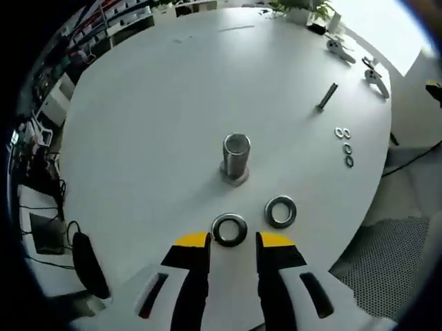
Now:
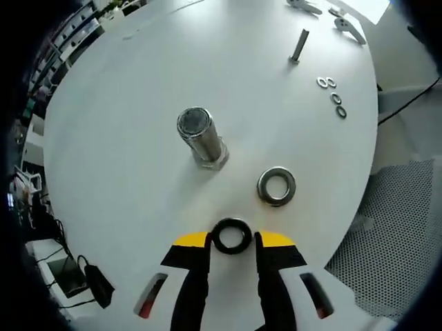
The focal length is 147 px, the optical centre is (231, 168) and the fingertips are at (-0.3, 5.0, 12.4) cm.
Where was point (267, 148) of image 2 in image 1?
[280, 179]
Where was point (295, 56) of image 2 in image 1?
[321, 105]
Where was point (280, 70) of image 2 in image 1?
[305, 114]
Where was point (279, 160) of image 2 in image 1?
[287, 190]
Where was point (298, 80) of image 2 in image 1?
[319, 126]
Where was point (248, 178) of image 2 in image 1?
[258, 199]
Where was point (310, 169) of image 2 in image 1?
[311, 205]
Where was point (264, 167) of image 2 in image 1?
[274, 193]
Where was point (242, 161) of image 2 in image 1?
[257, 184]
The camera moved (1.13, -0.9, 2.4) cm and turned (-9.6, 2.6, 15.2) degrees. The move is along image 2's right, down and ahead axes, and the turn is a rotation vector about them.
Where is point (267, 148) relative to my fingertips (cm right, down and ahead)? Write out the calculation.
Match in image 1: (280, 179)
Lens distortion: small
Without the rotation = (280, 179) rotated by (9.6, -2.6, -15.2) degrees = (271, 142)
Parallax in y = 142 - 148 = -6 px, too small to triangulate
Depth ~ 13.4 cm
Right of the camera = (x - centre x) * depth / focal length = (267 - 231) * 13.4 / 147 = 3.3 cm
Down from the camera = (y - centre y) * depth / focal length = (148 - 168) * 13.4 / 147 = -1.8 cm
Offset = (right, down, depth) - fingertips = (3.3, -1.8, 13.4) - (-0.3, 5.0, 12.4) = (3.6, -6.8, 1.0) cm
Between the fingers? no
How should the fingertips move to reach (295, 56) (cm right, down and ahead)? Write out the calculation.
Match in image 1: (321, 105)
Lens distortion: too large to triangulate
Depth ~ 14.4 cm
Right of the camera ~ 8.9 cm
Down from the camera ~ -15.4 cm
Offset = (right, down, depth) - fingertips = (8.9, -15.4, 14.4) - (-0.3, 5.0, 12.4) = (9.2, -20.4, 2.0) cm
Between the fingers? no
